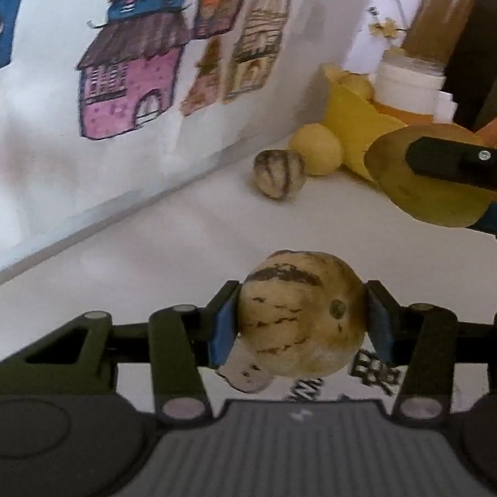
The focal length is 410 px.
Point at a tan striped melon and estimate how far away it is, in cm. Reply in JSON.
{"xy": [300, 303], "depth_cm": 12.4}
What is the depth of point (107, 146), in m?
0.212
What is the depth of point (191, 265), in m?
0.264
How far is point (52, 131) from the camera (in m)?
0.171
